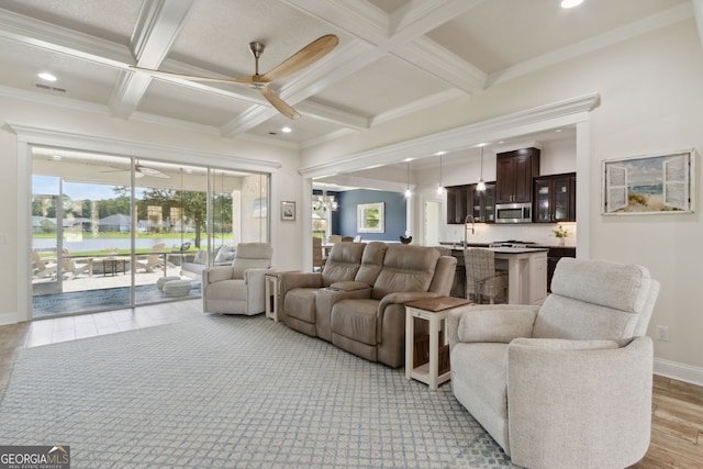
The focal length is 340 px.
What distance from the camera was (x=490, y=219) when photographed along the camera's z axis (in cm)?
741

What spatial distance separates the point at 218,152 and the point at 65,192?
221cm

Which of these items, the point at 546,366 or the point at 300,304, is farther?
the point at 300,304

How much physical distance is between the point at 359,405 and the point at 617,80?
11.5 feet

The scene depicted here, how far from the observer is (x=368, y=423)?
2.09 meters

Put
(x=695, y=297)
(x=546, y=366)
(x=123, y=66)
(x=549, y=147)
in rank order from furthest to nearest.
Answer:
(x=549, y=147) → (x=123, y=66) → (x=695, y=297) → (x=546, y=366)

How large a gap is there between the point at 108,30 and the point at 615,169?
4687 mm

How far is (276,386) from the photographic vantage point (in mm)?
2586

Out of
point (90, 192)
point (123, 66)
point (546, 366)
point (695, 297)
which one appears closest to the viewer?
point (546, 366)

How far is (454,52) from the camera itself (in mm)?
3377

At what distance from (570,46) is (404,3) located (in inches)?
69.8

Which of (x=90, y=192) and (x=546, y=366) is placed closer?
(x=546, y=366)

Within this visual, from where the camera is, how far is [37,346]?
344cm

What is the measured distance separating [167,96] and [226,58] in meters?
1.44

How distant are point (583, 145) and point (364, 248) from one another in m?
2.45

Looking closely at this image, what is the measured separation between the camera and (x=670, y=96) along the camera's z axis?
9.09ft

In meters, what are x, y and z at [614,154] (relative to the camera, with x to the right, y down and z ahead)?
(2.35, -0.72, 3.04)

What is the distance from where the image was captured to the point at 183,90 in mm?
4250

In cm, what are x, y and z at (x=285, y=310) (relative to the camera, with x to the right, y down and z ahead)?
(-79, 90, 404)

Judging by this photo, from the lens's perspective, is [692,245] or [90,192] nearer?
[692,245]

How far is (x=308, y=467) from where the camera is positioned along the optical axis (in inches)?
67.2

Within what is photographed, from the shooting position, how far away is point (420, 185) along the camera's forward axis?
9172 mm

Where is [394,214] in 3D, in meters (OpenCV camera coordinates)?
(1.39, -0.63, 10.89)
